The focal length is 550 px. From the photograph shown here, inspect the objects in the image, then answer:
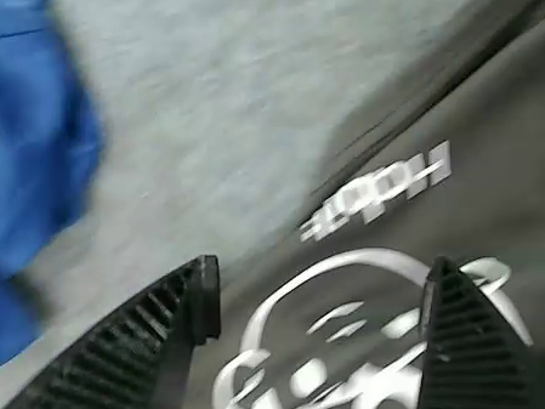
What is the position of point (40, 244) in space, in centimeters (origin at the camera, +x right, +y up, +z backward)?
(-10.6, -1.8, -24.9)

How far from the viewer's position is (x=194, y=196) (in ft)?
0.876

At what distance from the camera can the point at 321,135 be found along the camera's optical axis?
0.258 metres

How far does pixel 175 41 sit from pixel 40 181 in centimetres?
9.0

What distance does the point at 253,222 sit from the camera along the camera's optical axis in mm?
267

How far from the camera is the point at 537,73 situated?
0.247m

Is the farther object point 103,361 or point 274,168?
point 274,168

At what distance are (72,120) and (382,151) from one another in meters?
0.147

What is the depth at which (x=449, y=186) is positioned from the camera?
25.7 centimetres

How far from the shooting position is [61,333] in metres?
0.282

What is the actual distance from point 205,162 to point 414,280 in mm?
113

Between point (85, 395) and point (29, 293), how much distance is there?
0.707 ft

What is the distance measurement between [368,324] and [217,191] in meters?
0.096

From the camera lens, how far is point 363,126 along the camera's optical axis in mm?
256

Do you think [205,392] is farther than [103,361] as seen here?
Yes

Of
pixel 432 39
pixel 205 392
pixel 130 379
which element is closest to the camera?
pixel 130 379

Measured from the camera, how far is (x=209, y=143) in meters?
0.263

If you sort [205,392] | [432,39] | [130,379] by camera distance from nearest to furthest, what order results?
[130,379] → [432,39] → [205,392]

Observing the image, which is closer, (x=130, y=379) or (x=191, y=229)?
(x=130, y=379)

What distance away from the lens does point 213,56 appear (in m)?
0.257

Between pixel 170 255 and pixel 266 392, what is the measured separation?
8.1 centimetres

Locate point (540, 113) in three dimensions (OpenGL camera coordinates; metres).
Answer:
(0.118, 0.040, -0.249)

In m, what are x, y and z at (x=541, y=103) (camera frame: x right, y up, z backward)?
(0.118, 0.044, -0.249)
